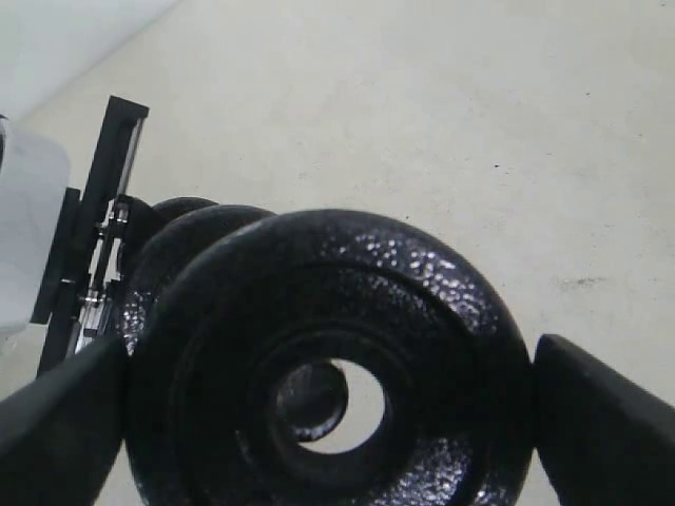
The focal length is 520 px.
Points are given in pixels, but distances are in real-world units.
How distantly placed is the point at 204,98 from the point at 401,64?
26.4 centimetres

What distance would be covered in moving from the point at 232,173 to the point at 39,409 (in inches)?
17.45

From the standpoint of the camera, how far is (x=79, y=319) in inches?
9.63

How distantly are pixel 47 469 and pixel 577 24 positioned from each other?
1.515ft

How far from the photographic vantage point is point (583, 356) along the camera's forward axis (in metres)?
0.103

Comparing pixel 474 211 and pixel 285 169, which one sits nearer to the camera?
pixel 474 211

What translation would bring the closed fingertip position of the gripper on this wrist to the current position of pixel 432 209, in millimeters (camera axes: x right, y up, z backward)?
(70, 48, -253)

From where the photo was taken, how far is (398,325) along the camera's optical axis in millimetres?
109

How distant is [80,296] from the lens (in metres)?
0.243

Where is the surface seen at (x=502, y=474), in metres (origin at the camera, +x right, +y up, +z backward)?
(0.035, -0.051, -0.110)

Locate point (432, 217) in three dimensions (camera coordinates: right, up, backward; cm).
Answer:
(6.9, 0.9, -36.9)

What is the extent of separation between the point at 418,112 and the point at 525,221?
0.156 m

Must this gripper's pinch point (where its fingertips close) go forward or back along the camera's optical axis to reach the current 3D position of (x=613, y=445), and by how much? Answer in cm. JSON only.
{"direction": "back", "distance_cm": 3.3}

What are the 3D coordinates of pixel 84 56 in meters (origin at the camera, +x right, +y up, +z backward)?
(-0.345, 0.240, -0.721)

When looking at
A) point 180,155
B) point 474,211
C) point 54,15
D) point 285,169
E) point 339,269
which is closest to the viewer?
point 339,269

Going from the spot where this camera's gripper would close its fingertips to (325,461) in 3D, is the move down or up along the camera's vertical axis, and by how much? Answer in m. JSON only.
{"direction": "down", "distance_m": 0.021}

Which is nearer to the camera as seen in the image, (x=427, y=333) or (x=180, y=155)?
(x=427, y=333)

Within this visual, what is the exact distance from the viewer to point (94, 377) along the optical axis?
98 mm

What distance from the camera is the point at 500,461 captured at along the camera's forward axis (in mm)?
110

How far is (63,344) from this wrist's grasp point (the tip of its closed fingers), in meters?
0.176

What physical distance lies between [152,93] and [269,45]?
0.184 meters

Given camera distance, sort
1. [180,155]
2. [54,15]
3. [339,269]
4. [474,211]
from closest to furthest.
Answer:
[339,269] < [474,211] < [180,155] < [54,15]

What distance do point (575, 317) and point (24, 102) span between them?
74.5cm

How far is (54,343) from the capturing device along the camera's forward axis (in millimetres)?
241

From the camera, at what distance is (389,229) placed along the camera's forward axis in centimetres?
10.9

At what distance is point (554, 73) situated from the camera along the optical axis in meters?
0.401

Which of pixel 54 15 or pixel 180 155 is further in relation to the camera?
pixel 54 15
